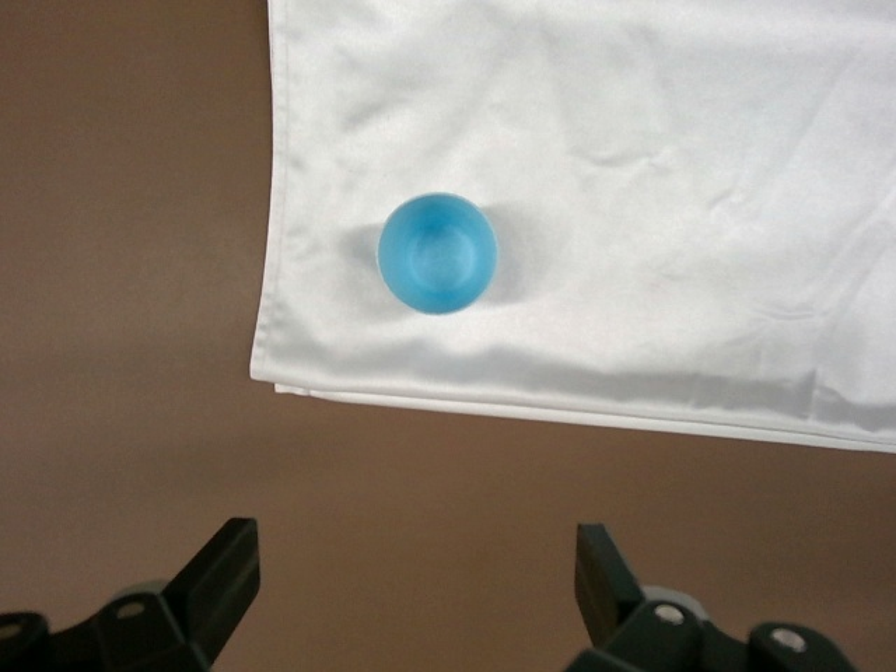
What's the straight-line gap from fingertip to the bright blue plastic cup located at (437, 255)? Reply in plain English.

Distance is 11.2 inches.

